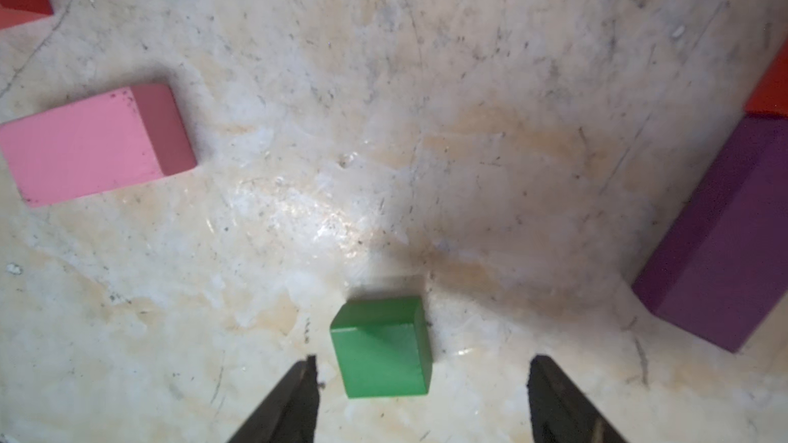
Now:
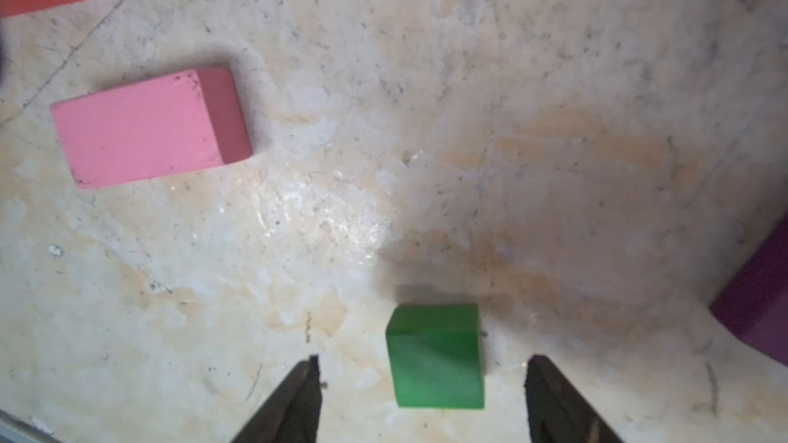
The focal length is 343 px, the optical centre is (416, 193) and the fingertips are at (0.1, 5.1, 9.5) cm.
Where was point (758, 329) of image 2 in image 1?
[667, 303]
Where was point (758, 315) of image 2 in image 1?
[666, 290]
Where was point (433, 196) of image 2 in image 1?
[370, 195]
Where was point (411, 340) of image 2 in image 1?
[361, 334]
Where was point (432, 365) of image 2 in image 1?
[383, 356]
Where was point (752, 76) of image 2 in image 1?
[649, 68]
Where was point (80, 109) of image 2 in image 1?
[23, 130]
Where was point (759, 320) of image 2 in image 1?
[667, 295]
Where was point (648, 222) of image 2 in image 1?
[568, 208]
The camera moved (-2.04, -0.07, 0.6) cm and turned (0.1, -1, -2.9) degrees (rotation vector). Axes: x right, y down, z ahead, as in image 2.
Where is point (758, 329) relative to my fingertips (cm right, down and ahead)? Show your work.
Same point in image 1: (667, 303)
Lens distortion: small
With the camera's turn undone = (667, 303) rotated by (-0.1, 1, 2.9) degrees = (670, 318)
Shift in x = 670 - 758 = -88 px
Pixels from centre = 670 - 416 = 254 px
Depth = (focal length × move right - pixels from centre × move ahead) / shift = (343 × (-2.04) - 254 × 0.6) / (-88) = (-699.72 - 152.4) / (-88) = -852.12 / (-88) = 9.7 cm
Right of the camera ≈ 9.7 cm
Down from the camera ≈ 3.6 cm
From the fingertips = (right, down, depth) - fingertips = (9.7, 3.6, 9.7) - (0.1, 5.1, 9.5) = (9.6, -1.5, 0.2) cm
If I closed now, would that point be between the fingertips? no
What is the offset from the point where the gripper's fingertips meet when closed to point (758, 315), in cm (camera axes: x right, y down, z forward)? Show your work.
Same point in image 1: (666, 290)
Lens distortion: small
With the camera's turn undone = (666, 290) rotated by (-0.1, 1, 2.9) degrees = (670, 305)
Shift in x = 670 - 758 = -88 px
Pixels from centre = 670 - 416 = 254 px
Depth = (focal length × move right - pixels from centre × move ahead) / shift = (343 × (-2.04) - 254 × 0.6) / (-88) = (-699.72 - 152.4) / (-88) = -852.12 / (-88) = 9.7 cm
Right of the camera ≈ 9.7 cm
Down from the camera ≈ 3.2 cm
From the fingertips = (right, down, depth) - fingertips = (9.7, 3.2, 9.7) - (0.1, 5.1, 9.5) = (9.6, -1.9, 0.2) cm
If I closed now, would that point be between the fingertips? no
